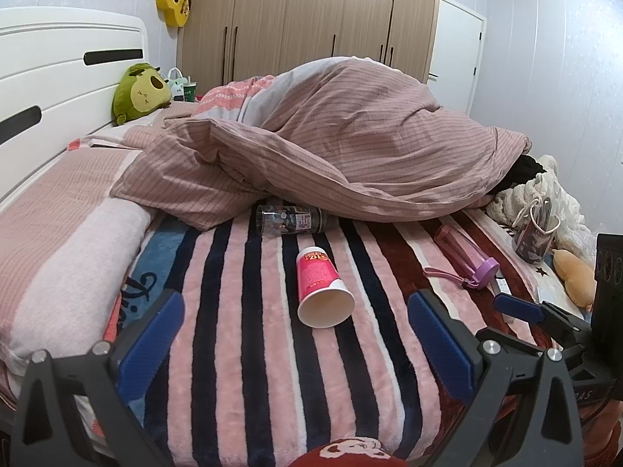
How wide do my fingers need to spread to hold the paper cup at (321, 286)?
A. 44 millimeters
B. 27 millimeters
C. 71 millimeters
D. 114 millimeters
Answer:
C
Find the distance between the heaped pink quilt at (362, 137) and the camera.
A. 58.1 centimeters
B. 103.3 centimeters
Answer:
A
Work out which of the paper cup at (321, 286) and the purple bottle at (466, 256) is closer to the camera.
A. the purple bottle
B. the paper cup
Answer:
B
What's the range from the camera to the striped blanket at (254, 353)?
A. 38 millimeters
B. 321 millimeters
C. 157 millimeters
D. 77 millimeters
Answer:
B
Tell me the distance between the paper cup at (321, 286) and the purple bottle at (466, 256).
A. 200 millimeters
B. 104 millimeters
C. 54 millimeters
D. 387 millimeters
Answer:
D
